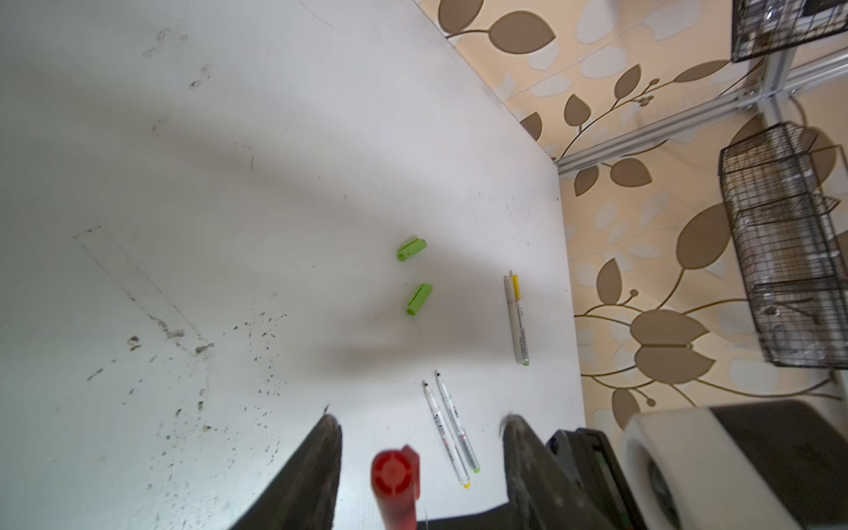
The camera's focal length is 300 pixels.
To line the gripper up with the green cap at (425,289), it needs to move 3mm right.
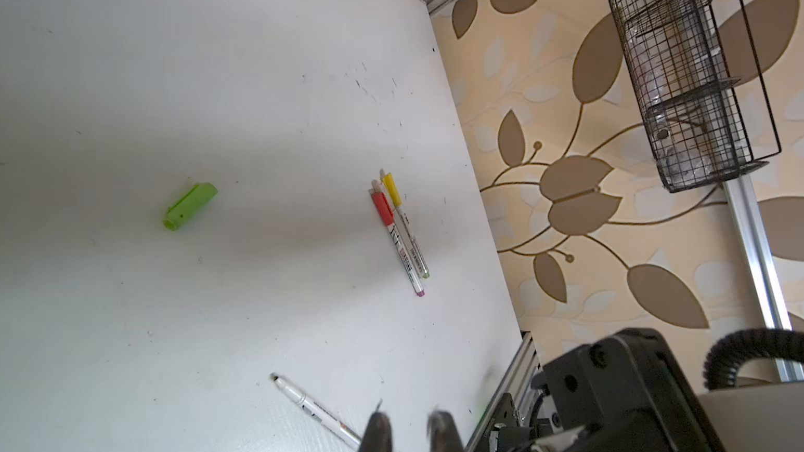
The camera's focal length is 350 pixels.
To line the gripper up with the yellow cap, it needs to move 31mm left.
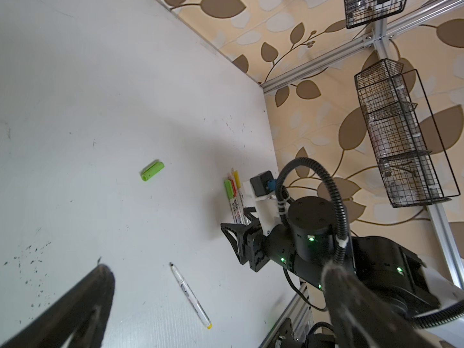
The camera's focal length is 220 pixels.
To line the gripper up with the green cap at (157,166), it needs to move 97mm left.
